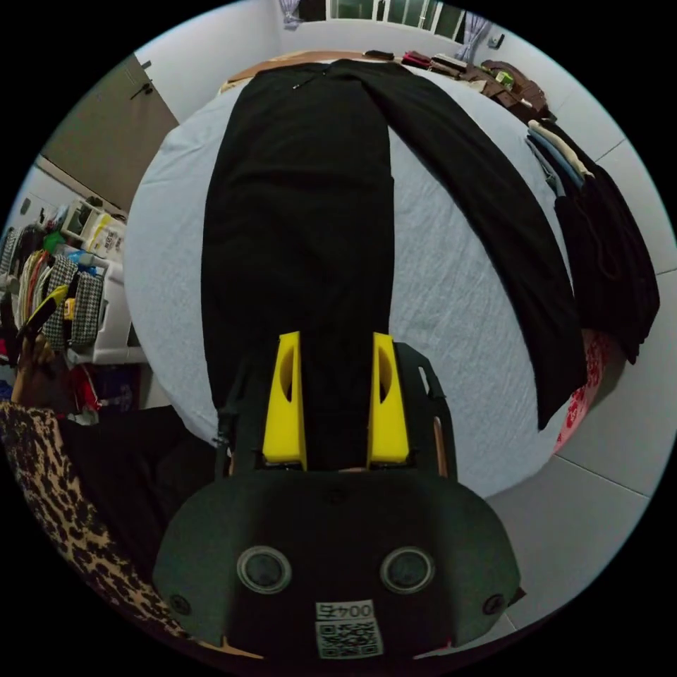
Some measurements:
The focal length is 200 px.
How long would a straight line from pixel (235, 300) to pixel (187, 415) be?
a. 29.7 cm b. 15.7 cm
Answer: b.
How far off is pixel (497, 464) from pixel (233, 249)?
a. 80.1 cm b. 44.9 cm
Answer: b.
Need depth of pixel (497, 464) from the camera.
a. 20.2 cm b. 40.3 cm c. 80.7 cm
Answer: a.
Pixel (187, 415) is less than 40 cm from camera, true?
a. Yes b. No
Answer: a.
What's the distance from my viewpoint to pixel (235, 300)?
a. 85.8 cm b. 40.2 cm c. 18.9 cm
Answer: c.
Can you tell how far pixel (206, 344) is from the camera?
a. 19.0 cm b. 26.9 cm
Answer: a.
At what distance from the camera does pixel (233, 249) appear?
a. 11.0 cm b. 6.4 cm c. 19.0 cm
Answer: c.
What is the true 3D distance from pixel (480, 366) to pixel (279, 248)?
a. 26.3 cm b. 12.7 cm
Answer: a.
